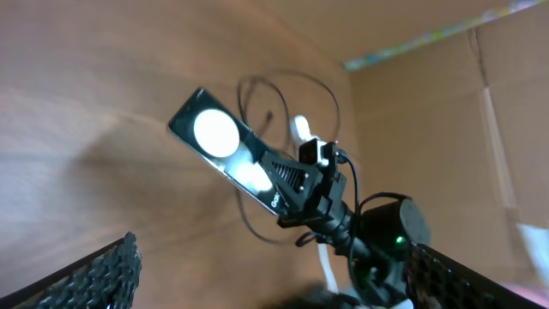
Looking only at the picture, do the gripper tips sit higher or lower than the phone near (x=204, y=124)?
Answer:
The gripper tips are lower in the picture.
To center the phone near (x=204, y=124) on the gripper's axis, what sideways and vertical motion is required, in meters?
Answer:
It's 0.076 meters to the left and 0.031 meters down in the gripper's frame.
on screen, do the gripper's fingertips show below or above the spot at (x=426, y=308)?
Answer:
The gripper's fingertips appear above the spot at (x=426, y=308) in the image.
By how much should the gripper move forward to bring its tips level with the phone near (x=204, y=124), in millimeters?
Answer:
The phone near (x=204, y=124) is 213 millimeters ahead.
